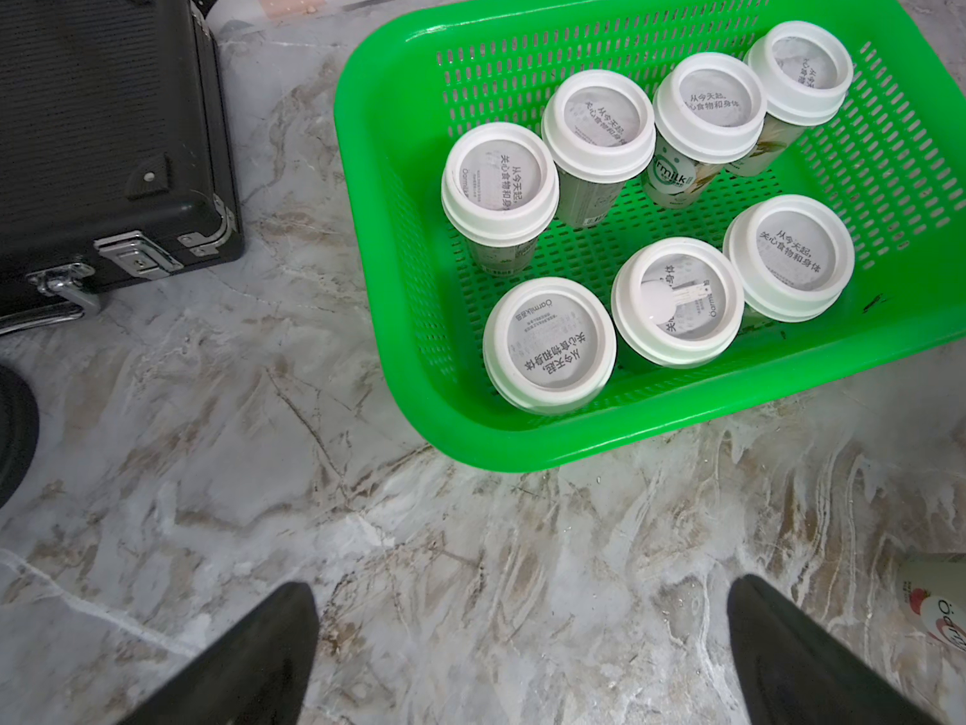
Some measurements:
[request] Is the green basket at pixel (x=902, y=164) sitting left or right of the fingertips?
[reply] Right.
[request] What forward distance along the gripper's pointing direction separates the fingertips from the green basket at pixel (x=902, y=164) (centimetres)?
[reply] Roughly 24.5 centimetres.
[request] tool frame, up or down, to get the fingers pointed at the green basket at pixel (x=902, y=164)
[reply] Up.
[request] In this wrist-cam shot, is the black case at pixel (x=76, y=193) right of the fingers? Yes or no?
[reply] No.
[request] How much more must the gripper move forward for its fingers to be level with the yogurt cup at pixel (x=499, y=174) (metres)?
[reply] Roughly 0.204 metres.
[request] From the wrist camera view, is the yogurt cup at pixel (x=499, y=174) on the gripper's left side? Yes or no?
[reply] Yes.
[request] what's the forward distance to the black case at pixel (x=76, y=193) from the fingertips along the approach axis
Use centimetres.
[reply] Roughly 20.9 centimetres.
